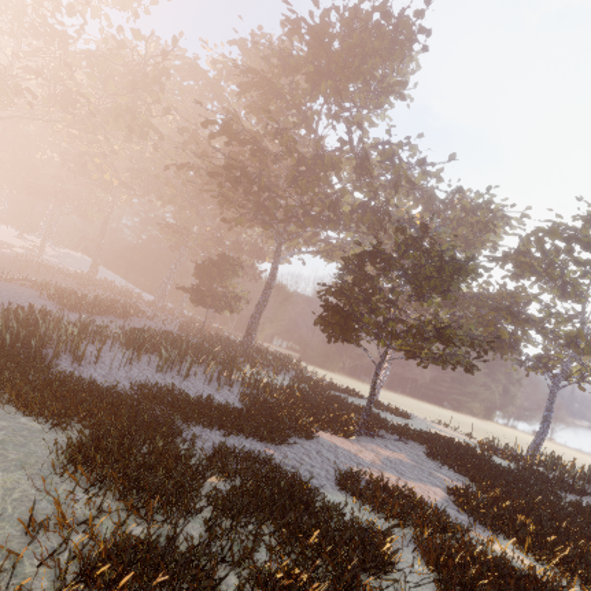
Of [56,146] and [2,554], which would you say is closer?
[2,554]

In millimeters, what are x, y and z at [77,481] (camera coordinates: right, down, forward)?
(-3330, 2834, 6369)

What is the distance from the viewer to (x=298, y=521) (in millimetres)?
7779

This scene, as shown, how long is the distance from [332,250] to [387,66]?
14.7m

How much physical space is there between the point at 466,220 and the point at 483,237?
243 centimetres

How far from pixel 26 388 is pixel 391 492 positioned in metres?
9.25

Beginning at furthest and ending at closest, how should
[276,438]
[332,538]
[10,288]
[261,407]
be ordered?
[10,288]
[261,407]
[276,438]
[332,538]

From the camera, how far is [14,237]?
7245 centimetres

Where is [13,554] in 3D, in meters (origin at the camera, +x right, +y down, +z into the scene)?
(-3.30, 3.02, 4.81)

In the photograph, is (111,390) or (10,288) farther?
(10,288)

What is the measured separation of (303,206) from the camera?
29230mm

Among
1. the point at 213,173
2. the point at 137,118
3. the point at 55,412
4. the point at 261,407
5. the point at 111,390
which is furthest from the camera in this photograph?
the point at 137,118

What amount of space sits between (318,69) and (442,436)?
2531 centimetres

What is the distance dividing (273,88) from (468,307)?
74.8ft

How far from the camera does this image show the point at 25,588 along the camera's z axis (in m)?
4.40

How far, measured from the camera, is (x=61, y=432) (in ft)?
28.3

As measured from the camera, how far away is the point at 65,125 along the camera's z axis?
1478 inches

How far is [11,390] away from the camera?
9.84 meters

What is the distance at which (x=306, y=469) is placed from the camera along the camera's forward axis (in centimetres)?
1152

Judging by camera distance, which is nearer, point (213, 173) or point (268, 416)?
point (268, 416)

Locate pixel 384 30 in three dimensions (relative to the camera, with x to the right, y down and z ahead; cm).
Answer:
(562, -1724, 2915)

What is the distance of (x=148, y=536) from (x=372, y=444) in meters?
12.1

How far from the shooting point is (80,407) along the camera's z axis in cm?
953
